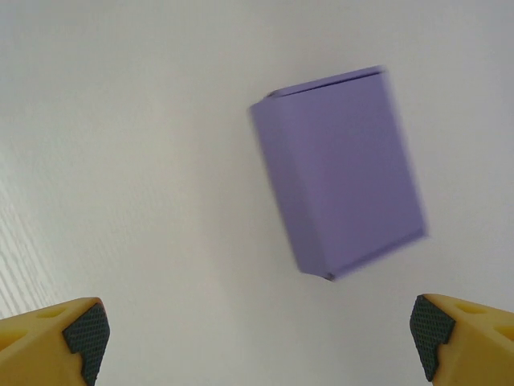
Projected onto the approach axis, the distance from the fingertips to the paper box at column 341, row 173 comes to 0.135 m.
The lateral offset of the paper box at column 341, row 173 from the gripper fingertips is 0.057 m right.
